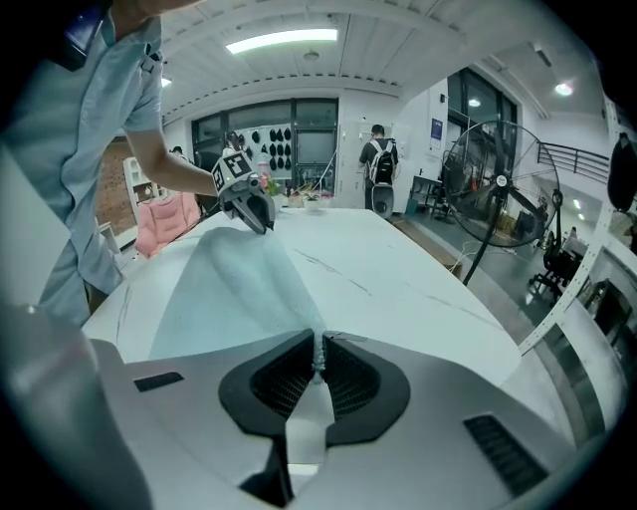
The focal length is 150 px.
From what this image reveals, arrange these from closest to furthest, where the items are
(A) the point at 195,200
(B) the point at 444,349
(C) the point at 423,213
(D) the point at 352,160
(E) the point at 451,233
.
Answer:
1. (B) the point at 444,349
2. (A) the point at 195,200
3. (E) the point at 451,233
4. (D) the point at 352,160
5. (C) the point at 423,213

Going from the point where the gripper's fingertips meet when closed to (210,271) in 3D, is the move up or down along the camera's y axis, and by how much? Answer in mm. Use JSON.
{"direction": "up", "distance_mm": 30}

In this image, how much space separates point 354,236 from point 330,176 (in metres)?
3.14

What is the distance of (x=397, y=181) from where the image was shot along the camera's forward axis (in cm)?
243.1

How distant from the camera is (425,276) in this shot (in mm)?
245

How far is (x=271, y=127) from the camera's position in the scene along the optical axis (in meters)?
2.57

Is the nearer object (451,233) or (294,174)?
(451,233)

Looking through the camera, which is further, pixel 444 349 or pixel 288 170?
pixel 288 170

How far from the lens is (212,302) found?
0.540 ft

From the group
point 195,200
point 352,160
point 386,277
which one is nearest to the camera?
point 386,277

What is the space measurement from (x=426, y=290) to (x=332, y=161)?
133.46 inches

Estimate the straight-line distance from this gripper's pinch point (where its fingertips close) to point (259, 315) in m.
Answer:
0.08

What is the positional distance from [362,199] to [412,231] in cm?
111.6

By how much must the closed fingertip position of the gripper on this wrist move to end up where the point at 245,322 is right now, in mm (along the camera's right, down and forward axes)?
(-75, 18, 44)

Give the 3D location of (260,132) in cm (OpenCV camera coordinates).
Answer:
(-130.9, -276.7, 263.3)

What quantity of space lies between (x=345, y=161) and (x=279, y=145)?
1612 millimetres

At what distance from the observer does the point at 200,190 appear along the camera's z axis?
31.1 cm

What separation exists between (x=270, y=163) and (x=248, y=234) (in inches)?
138.09

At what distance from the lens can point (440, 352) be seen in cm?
12.5

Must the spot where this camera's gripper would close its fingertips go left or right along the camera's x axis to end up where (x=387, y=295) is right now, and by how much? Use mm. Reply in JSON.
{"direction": "right", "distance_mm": 107}

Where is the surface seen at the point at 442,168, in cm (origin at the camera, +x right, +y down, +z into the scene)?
(274.6, -199.8, 251.1)

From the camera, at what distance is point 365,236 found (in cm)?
39.1

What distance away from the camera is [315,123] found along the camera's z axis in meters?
2.54

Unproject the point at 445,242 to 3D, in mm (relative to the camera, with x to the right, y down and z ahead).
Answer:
(1614, -200, 1597)

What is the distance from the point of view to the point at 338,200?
272.8 cm

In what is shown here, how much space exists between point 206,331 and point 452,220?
4.03 m

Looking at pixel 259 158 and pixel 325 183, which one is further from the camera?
pixel 325 183
